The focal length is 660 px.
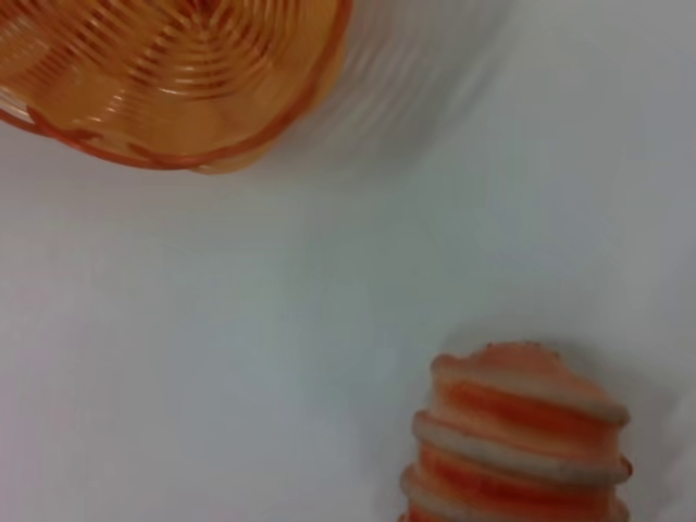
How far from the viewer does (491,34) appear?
203mm

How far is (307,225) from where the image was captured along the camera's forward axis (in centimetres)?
21.4

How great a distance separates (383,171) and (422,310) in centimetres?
4.6

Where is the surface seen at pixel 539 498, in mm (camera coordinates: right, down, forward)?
(45, 58, 163)

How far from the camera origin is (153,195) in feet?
0.74

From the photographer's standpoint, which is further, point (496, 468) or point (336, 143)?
point (336, 143)

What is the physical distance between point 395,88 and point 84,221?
0.12 meters

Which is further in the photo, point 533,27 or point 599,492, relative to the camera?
point 533,27

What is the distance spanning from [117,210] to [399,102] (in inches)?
4.04

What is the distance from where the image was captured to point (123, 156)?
184 millimetres

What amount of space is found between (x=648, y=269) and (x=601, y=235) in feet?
0.05

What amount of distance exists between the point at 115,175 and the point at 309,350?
0.297 feet

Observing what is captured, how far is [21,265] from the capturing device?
0.23 meters

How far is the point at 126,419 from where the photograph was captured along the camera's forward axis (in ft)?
0.74

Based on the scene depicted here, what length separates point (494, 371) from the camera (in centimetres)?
17.3

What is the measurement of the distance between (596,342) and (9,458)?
0.20m

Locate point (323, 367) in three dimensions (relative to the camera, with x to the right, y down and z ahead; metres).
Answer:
(-0.010, 0.034, 0.213)

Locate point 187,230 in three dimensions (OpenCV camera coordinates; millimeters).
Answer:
(-56, -11, 222)

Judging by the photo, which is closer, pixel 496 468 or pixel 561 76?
pixel 496 468

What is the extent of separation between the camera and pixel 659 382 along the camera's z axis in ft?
0.64

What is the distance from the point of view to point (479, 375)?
17.3 cm
